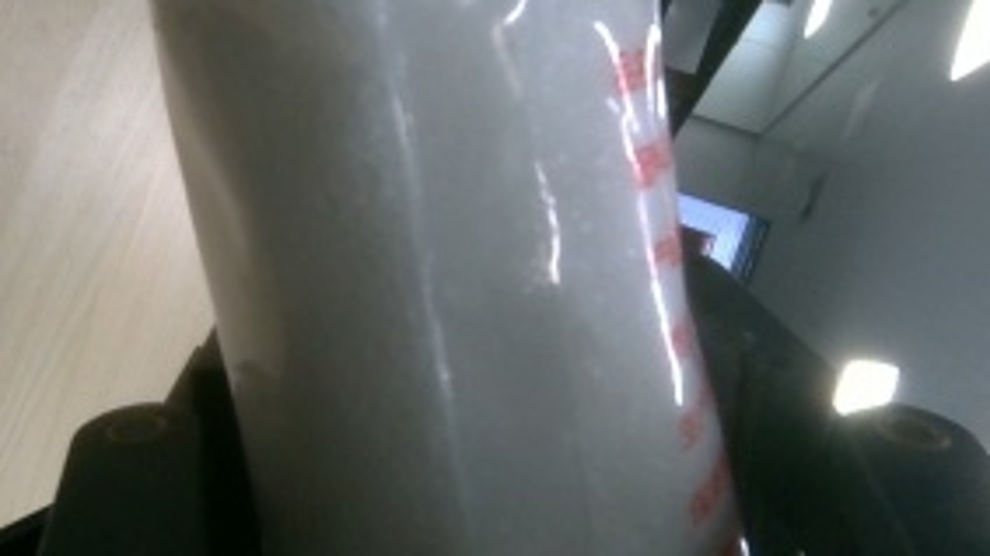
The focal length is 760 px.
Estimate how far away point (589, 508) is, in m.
0.071
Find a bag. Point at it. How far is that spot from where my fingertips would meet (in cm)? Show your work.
Where the fingertips would meet: pixel (464, 292), depth ≈ 11.2 cm
Bag: pixel (435, 232), depth ≈ 6.8 cm
Ahead = object depth - fingertip depth = 6.8 - 11.2 = -4.4 cm
Right of the fingertips ≈ -0.6 cm
Down from the fingertips ≈ -0.8 cm
Total distance = sqrt(ahead^2 + right^2 + down^2) = sqrt((-4.4)^2 + (-0.6)^2 + (-0.8)^2) = 4.5 cm
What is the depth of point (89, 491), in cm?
6.3
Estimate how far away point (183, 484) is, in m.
0.065
